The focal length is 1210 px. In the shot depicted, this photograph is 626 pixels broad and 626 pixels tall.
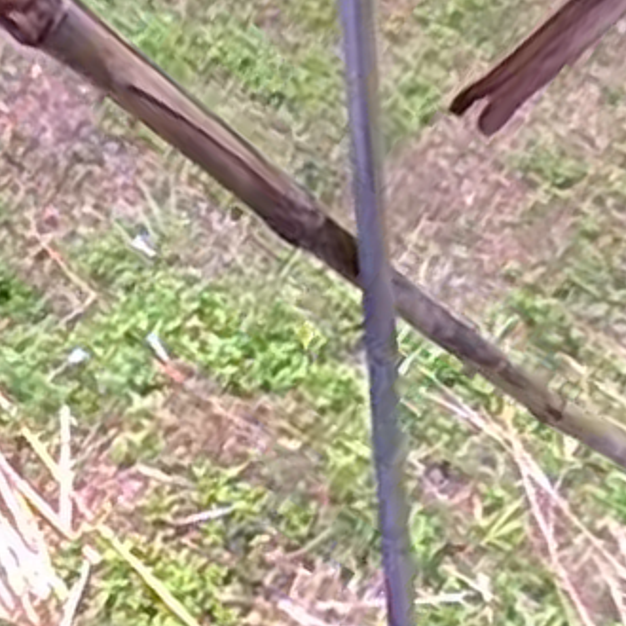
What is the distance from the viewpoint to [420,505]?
232.4 cm

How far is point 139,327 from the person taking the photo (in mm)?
2558

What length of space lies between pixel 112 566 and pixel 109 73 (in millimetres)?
1835

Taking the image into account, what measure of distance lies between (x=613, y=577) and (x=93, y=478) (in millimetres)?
1109

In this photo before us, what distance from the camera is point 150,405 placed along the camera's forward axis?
2.288m

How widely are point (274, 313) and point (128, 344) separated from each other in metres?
0.335

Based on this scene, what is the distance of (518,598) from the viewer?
7.174 feet

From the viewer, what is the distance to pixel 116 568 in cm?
196.8

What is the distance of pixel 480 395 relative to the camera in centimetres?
287.8

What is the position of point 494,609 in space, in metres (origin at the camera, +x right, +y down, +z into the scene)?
(0.317, 0.522, 2.129)

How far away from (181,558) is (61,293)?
981 mm

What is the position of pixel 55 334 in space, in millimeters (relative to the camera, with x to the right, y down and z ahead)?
(-558, 47, 2607)

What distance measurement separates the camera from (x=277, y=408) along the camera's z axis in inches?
90.97

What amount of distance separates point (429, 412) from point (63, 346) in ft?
2.598

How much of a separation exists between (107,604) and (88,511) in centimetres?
21.1

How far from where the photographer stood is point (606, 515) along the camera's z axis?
9.299 ft

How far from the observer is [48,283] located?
111.71 inches

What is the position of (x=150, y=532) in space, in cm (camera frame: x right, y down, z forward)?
(-27.4, 37.0, 201.5)

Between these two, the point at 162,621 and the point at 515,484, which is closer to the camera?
the point at 162,621
